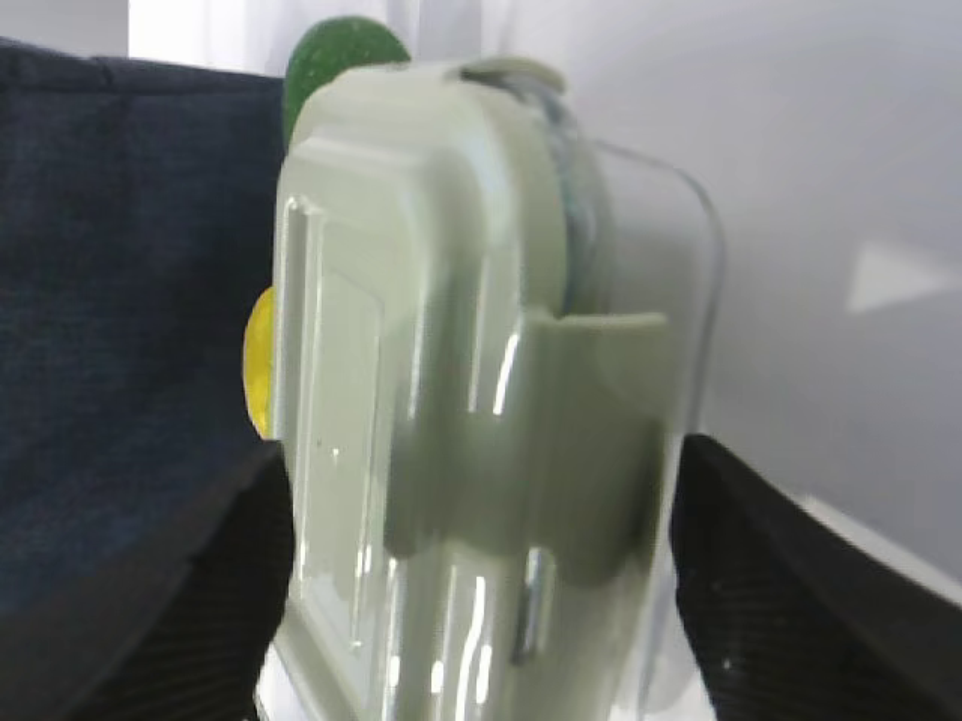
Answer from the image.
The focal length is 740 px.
Question: how far to strafe and how far to raise or lower to aim at the lunch box at (451, 404)
Round it. Tell me briefly.
Answer: 0 centimeters to the left and 2 centimeters up, roughly.

Question: If I'm looking through this camera, how far away is the lunch box at (451, 404)? Round it. Tell me briefly.
Answer: The camera is 10 centimeters from the lunch box at (451, 404).

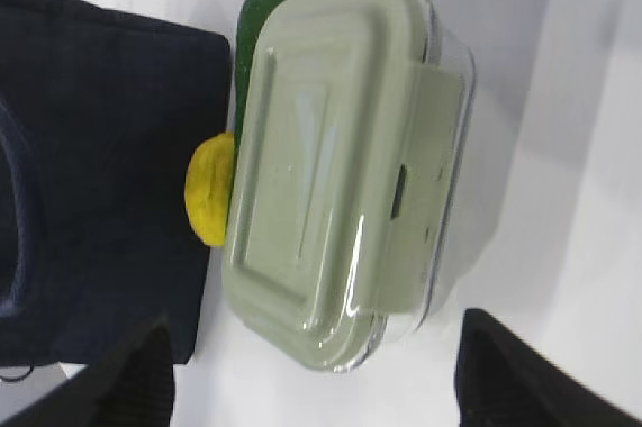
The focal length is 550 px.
Question: how far to strafe and how far to raise or lower to aim at the lunch box at (336, 174)
Round it. Tell me briefly.
Answer: 1 centimeter to the right and 1 centimeter up, roughly.

Question: If I'm looking through this camera, how far away is the lunch box at (336, 174)? Round it. Tell me briefly.
Answer: The camera is 19 centimeters from the lunch box at (336, 174).

